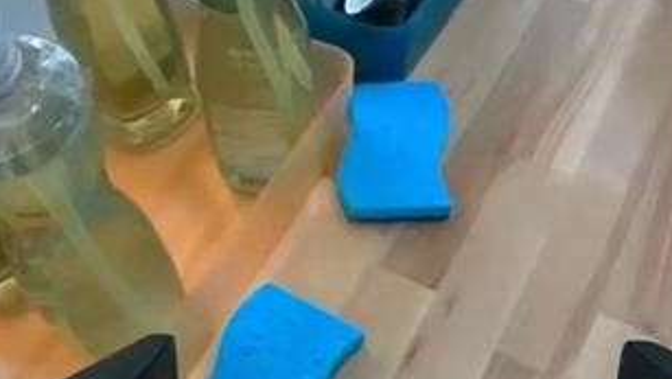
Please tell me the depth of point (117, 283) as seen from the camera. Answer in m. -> Around 0.312 m.
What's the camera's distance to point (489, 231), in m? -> Around 0.442 m.
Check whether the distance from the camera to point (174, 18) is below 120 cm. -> Yes.
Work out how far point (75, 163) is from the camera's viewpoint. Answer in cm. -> Around 25.8 cm.
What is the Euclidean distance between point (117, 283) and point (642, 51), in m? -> Around 0.418 m.
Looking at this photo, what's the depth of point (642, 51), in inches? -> Around 21.0 in.
